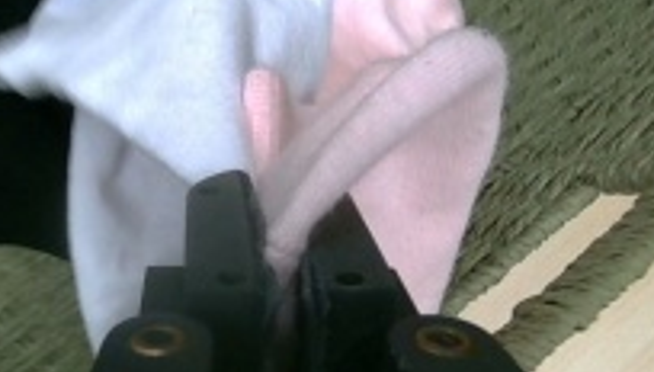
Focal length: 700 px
The depth of the point at (62, 197) is 21.2cm.
The camera is separated from the point at (511, 190) by 26.5cm.
From the viewpoint of this photo, the point at (581, 72) is 30.7cm away.
The distance of the point at (62, 197) from the point at (488, 309) is about 17.6cm.
The picture puts the point at (488, 309) at a depth of 29.6cm.
For the point at (594, 354) versus the point at (585, 283), closer to the camera is the point at (585, 283).
Along the camera's viewing axis, the point at (14, 277) is 22.9cm out.
